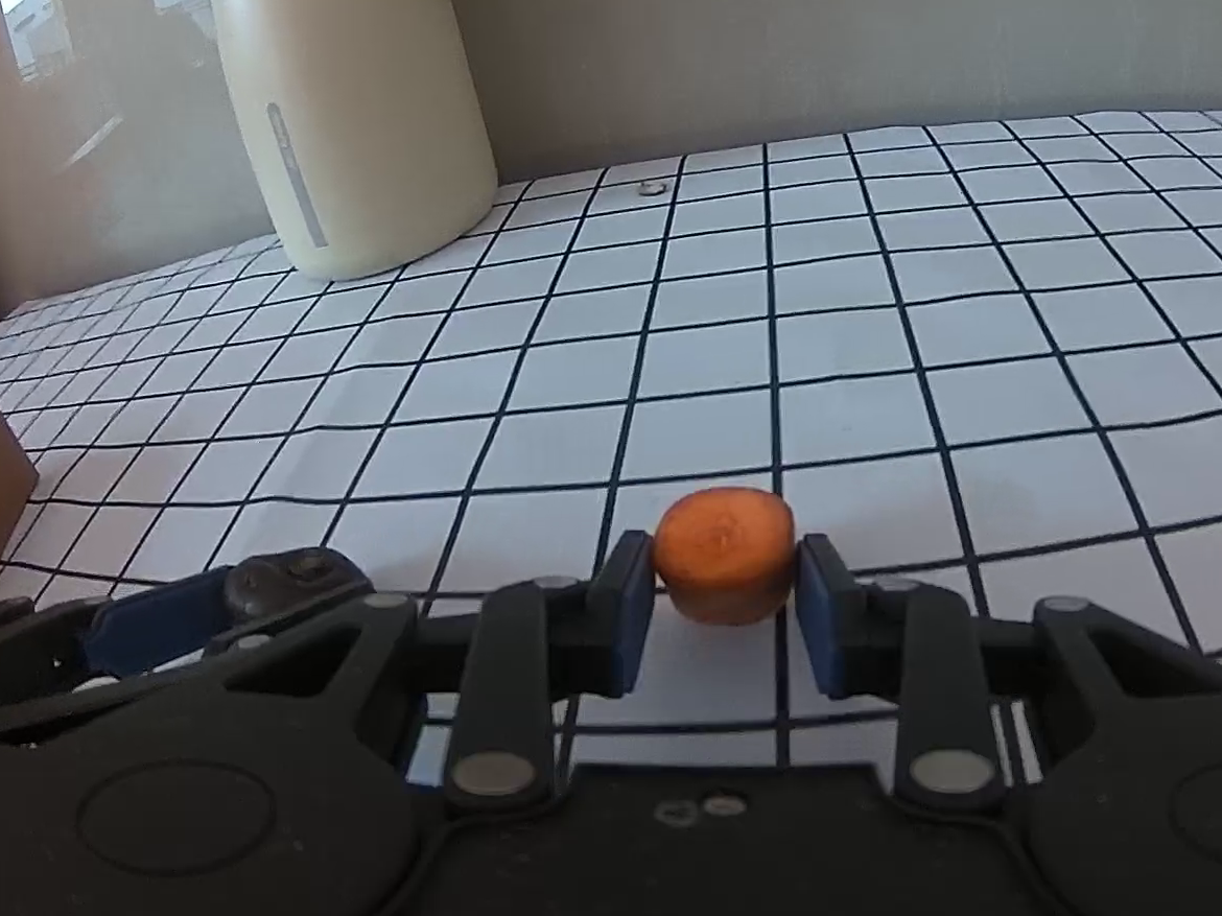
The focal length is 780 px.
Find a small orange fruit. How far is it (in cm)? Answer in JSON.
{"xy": [725, 567], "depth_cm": 13.0}
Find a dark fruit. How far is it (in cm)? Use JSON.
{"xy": [271, 583], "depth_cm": 14.3}
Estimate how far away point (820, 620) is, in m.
0.106
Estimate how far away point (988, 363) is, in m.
0.238
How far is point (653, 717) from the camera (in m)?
0.155
